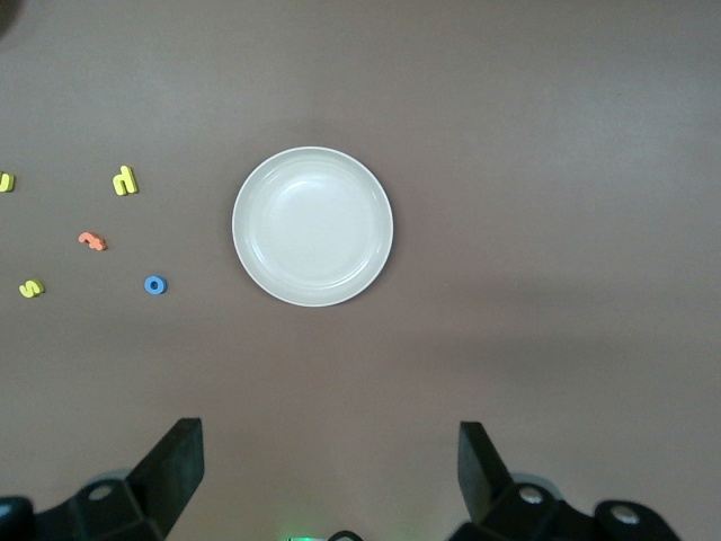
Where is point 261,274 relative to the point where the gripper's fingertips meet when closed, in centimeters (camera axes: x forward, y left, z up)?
(39.7, 11.9, 5.7)

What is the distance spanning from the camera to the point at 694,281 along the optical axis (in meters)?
0.58

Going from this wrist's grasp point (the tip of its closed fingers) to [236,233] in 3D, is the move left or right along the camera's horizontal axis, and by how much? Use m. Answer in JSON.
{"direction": "left", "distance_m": 0.147}

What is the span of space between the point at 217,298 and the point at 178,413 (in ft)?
0.60

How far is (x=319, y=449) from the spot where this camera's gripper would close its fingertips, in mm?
508

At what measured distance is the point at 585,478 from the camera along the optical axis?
2.112 feet

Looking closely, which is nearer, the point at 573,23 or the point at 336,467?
the point at 573,23

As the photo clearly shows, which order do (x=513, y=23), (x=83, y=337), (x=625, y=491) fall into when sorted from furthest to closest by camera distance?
1. (x=625, y=491)
2. (x=83, y=337)
3. (x=513, y=23)

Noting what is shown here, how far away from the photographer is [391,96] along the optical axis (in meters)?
0.53

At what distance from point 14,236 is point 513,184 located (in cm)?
64.9

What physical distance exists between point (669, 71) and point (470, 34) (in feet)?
0.82

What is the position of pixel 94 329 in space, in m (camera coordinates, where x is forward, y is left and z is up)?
(0.591, 0.368, -0.079)

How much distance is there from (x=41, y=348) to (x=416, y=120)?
59.2 cm

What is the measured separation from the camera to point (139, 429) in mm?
623

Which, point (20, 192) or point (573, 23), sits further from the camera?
point (20, 192)

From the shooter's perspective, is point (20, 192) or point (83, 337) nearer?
point (20, 192)

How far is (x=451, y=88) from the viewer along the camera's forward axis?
0.53 metres

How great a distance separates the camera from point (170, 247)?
568 millimetres

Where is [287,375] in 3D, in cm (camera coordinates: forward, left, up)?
(60.6, 10.5, -14.4)

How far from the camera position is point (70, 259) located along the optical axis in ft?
1.87

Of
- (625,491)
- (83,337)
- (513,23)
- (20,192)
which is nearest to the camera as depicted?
(513,23)

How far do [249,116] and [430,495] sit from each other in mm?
588

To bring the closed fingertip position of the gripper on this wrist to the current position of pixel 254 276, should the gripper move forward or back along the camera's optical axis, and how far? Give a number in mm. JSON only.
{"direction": "forward", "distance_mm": 390}

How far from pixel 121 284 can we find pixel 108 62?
0.28 metres

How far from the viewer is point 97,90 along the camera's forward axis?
52.6 centimetres

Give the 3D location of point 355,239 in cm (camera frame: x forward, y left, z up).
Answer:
(56.0, 1.0, 4.2)

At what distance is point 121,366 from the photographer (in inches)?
23.74
